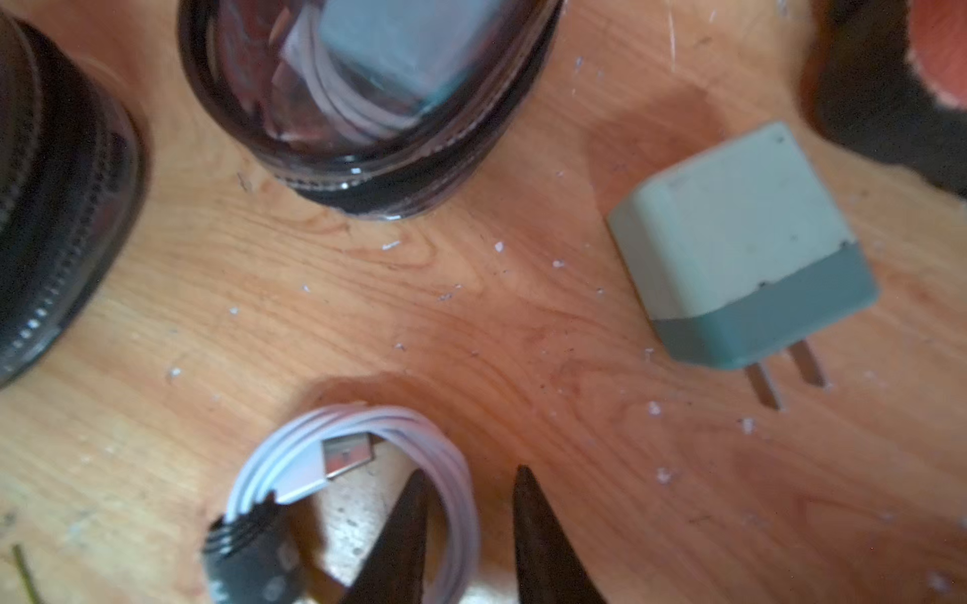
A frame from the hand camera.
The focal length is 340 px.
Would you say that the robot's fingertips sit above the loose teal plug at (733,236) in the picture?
No.
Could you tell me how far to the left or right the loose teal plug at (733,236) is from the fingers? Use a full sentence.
The left/right displacement of the loose teal plug at (733,236) relative to the tool tip is 2.7in to the right.
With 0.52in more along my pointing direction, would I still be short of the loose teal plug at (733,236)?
yes
